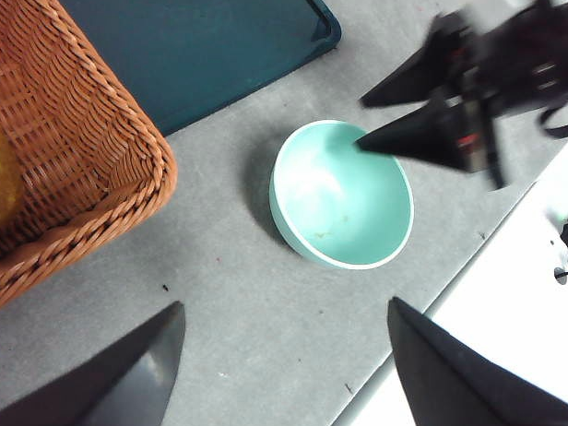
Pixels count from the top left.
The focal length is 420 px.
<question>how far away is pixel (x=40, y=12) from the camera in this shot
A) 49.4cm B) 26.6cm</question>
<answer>B</answer>
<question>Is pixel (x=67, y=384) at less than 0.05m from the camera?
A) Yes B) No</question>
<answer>B</answer>
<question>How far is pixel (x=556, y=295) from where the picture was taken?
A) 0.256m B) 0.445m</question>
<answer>B</answer>
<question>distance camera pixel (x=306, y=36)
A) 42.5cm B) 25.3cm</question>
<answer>A</answer>
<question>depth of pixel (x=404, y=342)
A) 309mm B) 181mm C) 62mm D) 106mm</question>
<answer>D</answer>
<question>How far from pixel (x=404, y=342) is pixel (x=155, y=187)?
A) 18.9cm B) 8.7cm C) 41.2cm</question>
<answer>A</answer>
